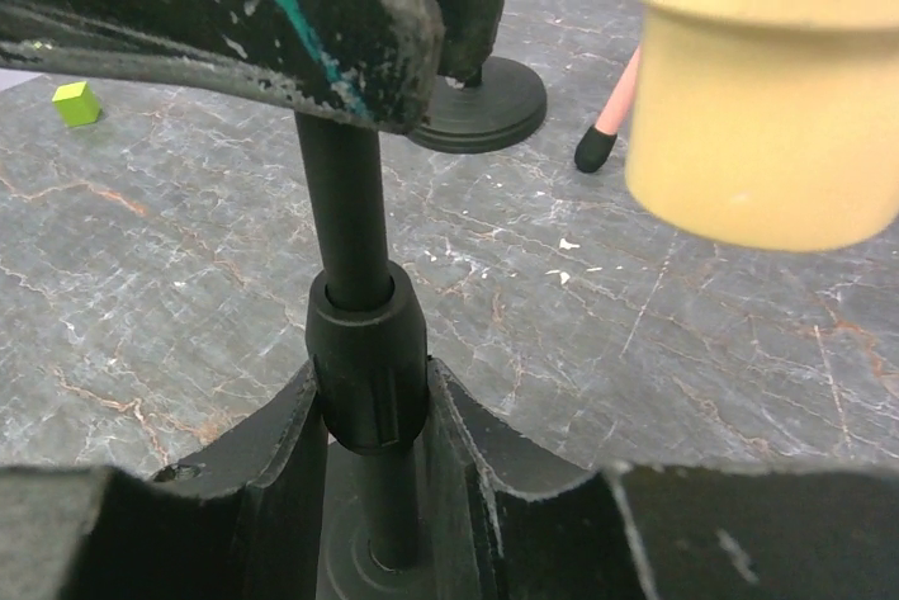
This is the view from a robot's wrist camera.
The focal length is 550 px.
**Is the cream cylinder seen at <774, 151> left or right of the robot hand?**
The answer is right.

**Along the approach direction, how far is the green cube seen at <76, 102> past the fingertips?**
It's 333 mm.

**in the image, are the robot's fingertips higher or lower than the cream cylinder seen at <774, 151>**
The robot's fingertips are lower in the image.

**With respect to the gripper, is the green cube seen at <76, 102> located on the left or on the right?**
Left, as far as I can tell.

